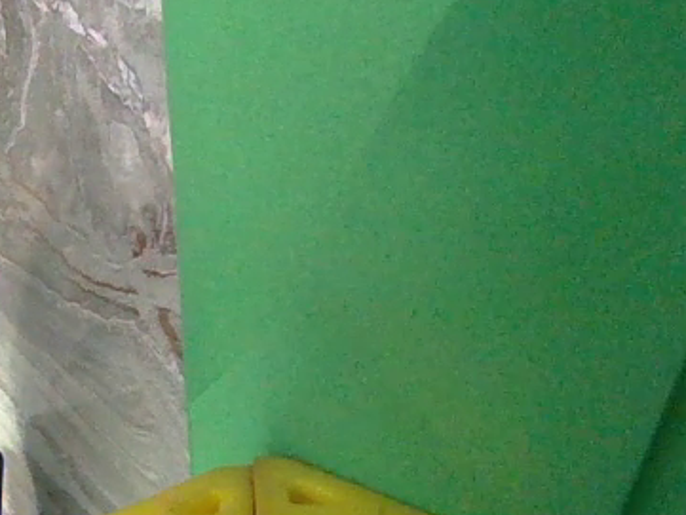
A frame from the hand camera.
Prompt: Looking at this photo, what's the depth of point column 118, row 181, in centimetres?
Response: Depth: 11.1 centimetres.

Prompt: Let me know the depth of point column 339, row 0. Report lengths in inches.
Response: The camera is 2.8 inches from point column 339, row 0.

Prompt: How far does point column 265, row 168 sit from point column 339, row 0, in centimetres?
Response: Roughly 2.1 centimetres.

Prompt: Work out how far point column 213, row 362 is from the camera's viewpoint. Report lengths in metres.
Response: About 0.101 metres from the camera.

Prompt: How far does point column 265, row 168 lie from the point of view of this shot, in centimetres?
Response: Estimated at 8.4 centimetres.

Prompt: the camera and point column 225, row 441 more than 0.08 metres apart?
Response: Yes.

